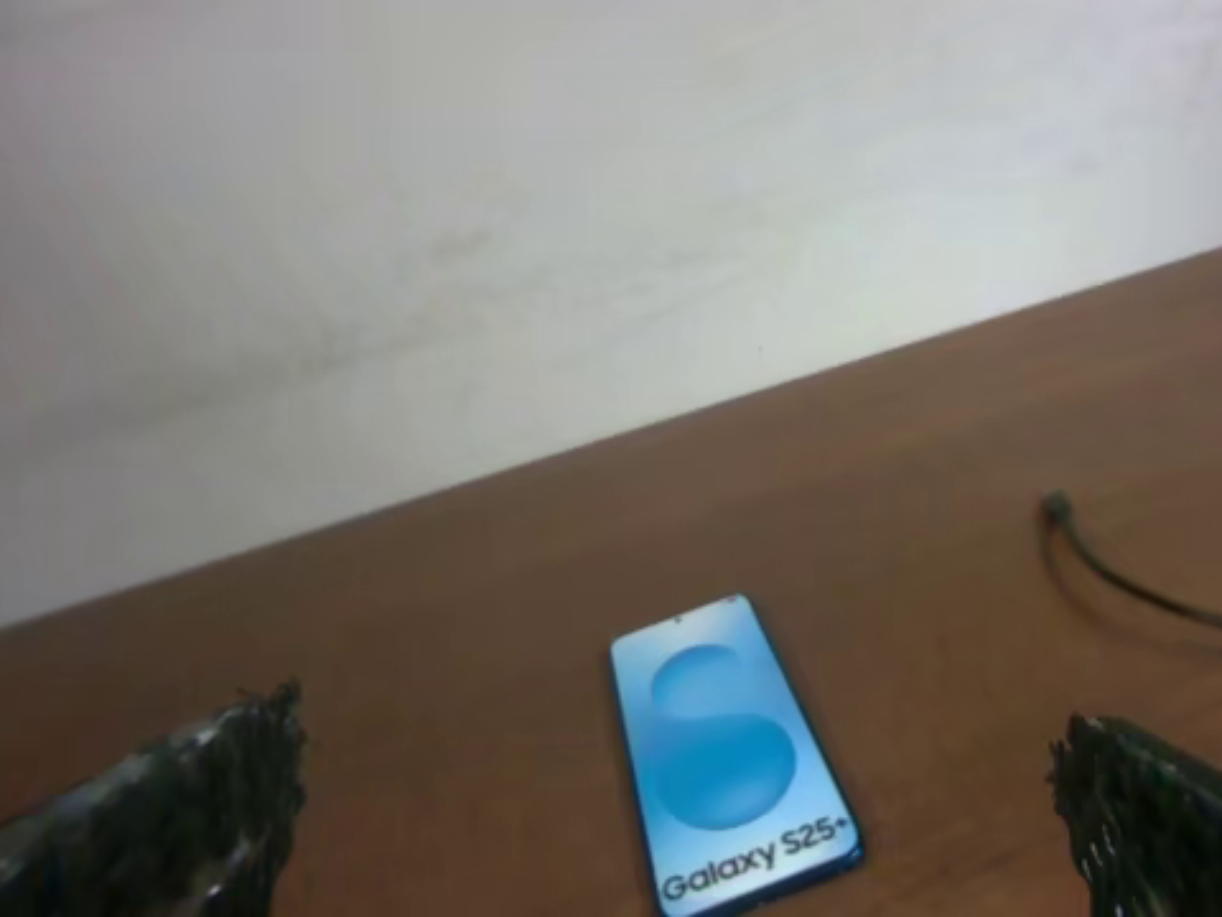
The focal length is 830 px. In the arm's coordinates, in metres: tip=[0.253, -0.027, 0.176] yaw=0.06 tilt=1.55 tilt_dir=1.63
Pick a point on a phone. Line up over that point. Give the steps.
Phone: pixel (742, 806)
Going straight down, the gripper lands: below the picture
Gap right in the picture ≈ -0.032 m
Gap up in the picture ≈ 0.144 m
Picture right, in the arm's axes = (cos(yaw), sin(yaw)) = (cos(0.06), sin(0.06)) = (0.998, 0.060)
Picture up, in the arm's axes = (-sin(yaw), cos(yaw)) = (-0.060, 0.998)
Move = gap right · picture right + gap up · picture up = -0.032 · (0.998, 0.060) + 0.144 · (-0.060, 0.998) = (-0.041, 0.142) m
Goal = tip + move = (0.253, -0.027) + (-0.041, 0.142) = (0.212, 0.115) m
Distance to move = √((-0.041)² + 0.142²) = 0.148 m
Lined up before the move (within 0.02 m)? 0.148 ≥ 0.02, so no
